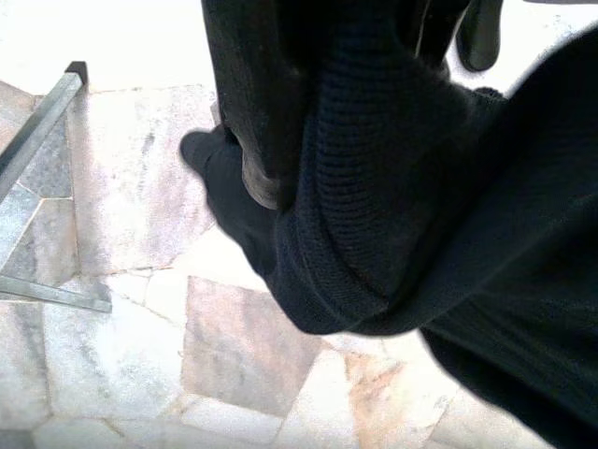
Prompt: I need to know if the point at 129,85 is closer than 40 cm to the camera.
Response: No.

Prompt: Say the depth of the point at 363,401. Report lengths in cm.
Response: 79.3 cm.

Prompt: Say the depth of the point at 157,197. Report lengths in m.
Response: 0.647 m.

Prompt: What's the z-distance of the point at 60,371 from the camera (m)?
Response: 0.757 m.

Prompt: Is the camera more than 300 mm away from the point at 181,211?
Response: Yes.

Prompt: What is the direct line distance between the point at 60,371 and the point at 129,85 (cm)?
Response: 59.0 cm.

